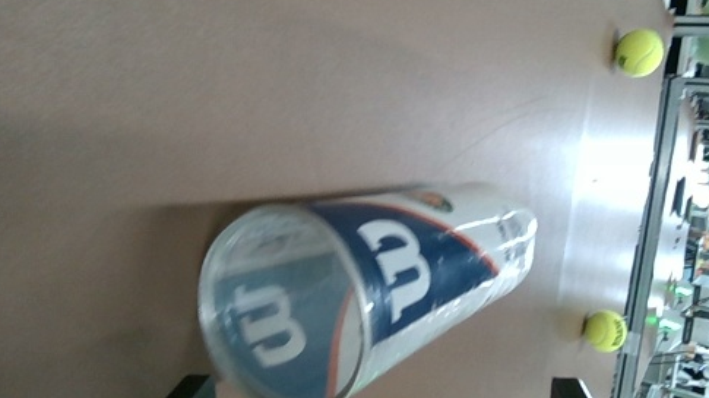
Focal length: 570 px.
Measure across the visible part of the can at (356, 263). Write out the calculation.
True size: about 7.1 cm
Opposite edges: (316, 202), (414, 351)
Size in the image = sqrt((414 - 316)^2 + (351 - 202)^2) = 178 px
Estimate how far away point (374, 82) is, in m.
0.301
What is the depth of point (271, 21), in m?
0.228
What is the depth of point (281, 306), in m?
0.215
